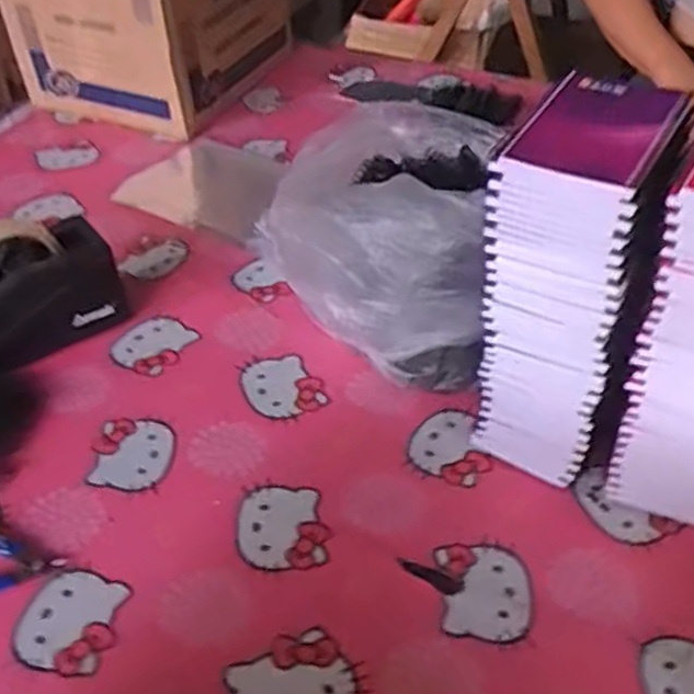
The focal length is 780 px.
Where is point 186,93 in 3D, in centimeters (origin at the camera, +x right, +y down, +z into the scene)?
(-22.9, -36.0, 113.8)

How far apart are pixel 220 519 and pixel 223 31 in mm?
822

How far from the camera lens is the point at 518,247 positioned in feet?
1.658

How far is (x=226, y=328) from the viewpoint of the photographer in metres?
0.811

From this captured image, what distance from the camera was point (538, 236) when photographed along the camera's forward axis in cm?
49.2

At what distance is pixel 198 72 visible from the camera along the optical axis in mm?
1104

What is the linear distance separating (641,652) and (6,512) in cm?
50.7

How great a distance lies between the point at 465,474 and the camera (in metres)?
0.652

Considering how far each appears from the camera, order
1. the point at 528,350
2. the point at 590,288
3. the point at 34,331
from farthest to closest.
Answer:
1. the point at 34,331
2. the point at 528,350
3. the point at 590,288

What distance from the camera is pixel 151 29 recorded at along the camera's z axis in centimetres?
104.8

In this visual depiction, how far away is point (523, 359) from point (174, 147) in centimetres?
71.9

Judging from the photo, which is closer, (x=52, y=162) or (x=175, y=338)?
(x=175, y=338)

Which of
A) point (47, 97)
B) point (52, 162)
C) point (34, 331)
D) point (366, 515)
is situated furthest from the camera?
point (47, 97)

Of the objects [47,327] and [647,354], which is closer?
[647,354]

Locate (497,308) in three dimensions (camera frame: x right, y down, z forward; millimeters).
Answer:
(105, -26, 546)

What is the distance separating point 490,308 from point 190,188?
602 mm

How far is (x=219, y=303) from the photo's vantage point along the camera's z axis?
2.771 ft

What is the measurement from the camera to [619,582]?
56.7cm

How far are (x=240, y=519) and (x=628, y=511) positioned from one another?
1.025 ft

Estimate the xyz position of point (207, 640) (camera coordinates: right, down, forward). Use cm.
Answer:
(-10.0, 21.1, 54.8)

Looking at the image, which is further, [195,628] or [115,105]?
[115,105]

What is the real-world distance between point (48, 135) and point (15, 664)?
79.8cm

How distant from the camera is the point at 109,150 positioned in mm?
1112
